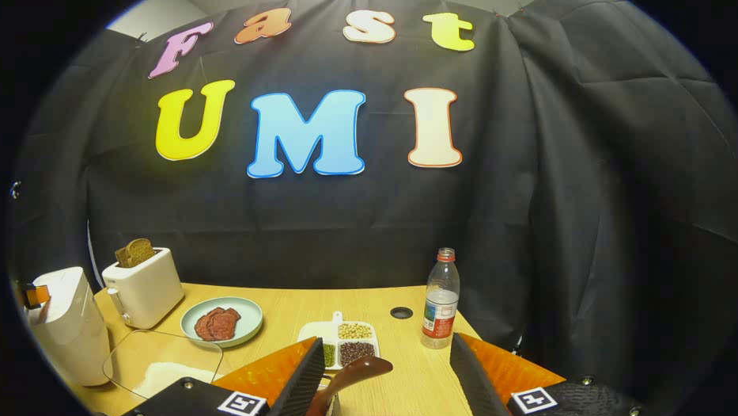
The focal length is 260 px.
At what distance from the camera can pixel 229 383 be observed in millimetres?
70

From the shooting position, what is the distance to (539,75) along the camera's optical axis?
0.577 m

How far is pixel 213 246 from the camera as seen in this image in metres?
0.680

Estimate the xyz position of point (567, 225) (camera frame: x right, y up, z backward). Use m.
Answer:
(0.479, -0.034, -0.480)

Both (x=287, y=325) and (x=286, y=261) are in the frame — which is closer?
(x=287, y=325)

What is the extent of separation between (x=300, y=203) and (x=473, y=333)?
1.895ft

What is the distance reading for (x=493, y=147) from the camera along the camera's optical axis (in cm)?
68.8

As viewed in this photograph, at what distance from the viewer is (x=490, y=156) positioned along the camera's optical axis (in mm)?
694

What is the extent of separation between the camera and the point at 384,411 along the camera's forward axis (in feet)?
0.827

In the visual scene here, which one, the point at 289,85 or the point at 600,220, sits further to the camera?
the point at 289,85

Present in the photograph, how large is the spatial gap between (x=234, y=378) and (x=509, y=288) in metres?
0.780

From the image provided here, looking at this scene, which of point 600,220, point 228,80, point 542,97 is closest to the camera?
point 600,220

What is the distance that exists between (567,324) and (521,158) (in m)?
0.528

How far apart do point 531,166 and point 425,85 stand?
423 mm

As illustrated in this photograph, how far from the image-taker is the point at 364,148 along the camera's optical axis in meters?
0.706

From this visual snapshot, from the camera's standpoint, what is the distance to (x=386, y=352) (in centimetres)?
40.8

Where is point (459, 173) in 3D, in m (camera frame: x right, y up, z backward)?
(0.272, 0.121, -0.730)

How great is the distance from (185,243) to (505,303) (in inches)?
41.22

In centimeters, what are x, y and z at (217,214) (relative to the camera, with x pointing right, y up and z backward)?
(-45.9, -1.0, -67.8)

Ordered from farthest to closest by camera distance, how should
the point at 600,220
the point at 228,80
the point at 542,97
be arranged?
the point at 228,80 → the point at 542,97 → the point at 600,220

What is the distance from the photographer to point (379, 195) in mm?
718

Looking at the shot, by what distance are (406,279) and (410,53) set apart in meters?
0.836
